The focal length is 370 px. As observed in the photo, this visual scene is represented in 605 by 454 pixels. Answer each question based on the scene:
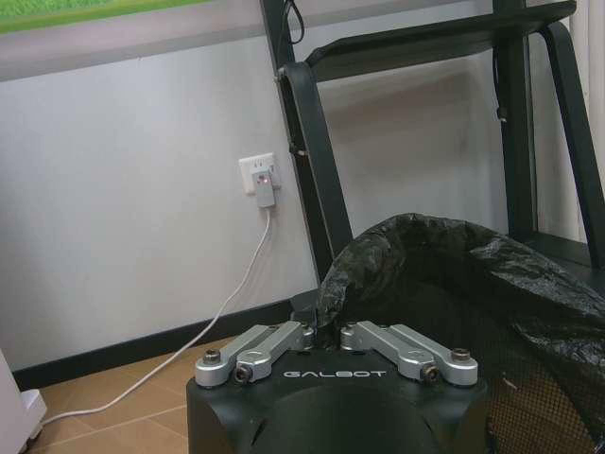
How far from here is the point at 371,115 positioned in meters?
0.913

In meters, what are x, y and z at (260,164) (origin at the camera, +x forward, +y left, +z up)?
(0.881, 0.103, 0.162)

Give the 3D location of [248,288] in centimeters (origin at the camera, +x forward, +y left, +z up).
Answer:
(94.8, 14.2, -14.3)

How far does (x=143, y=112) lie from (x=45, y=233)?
353 mm

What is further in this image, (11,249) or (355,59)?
(11,249)

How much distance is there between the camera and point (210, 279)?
3.037 ft

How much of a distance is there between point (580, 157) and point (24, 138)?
1142 mm

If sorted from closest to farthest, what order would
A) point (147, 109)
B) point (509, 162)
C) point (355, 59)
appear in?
point (355, 59) < point (147, 109) < point (509, 162)

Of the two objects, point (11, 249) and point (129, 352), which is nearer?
point (11, 249)

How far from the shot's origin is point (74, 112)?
794 millimetres

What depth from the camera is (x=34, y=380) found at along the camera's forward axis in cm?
88.9

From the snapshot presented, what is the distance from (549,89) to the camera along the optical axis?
2.853 ft

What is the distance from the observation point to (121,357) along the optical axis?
918 mm

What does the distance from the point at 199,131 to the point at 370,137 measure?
16.12 inches

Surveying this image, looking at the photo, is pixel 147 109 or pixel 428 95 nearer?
pixel 147 109

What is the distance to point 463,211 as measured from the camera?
101.5 cm

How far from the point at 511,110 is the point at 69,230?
1.055 meters

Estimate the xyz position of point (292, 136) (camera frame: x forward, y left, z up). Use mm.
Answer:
(753, 23, 194)

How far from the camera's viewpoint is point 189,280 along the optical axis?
3.010 feet

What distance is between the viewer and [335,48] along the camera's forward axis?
0.567 meters

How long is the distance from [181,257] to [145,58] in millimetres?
452

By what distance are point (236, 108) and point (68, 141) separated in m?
0.372

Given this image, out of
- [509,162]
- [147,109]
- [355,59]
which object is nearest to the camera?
[355,59]
